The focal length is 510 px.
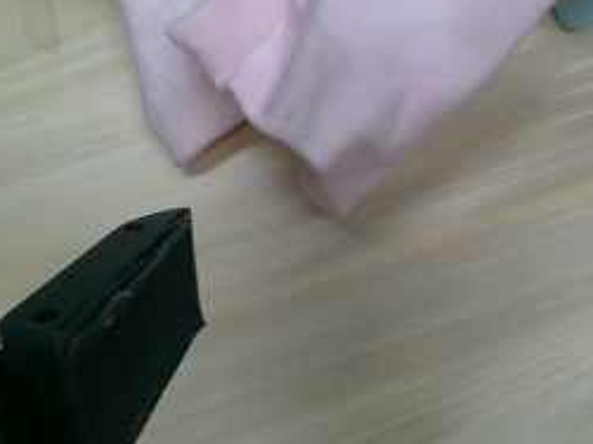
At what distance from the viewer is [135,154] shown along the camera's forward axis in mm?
168

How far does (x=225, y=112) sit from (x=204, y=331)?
66 mm

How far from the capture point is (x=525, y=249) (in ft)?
0.487

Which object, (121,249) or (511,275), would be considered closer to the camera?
(121,249)

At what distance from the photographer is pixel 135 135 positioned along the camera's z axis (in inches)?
6.65

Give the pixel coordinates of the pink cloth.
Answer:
(336, 53)

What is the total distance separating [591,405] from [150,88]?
0.531ft

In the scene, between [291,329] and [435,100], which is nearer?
[435,100]

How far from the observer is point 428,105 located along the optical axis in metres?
0.119

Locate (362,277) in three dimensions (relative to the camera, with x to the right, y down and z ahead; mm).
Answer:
(20, 17, 153)

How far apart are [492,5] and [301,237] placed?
0.273 ft

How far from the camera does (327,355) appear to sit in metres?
0.150

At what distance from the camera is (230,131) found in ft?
0.545

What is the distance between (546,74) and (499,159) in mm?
34

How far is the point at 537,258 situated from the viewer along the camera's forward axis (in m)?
0.148

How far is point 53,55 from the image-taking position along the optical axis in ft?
0.580

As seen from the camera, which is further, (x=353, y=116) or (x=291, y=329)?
(x=291, y=329)

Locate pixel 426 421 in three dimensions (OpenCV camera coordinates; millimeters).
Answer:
(37, 57, 144)
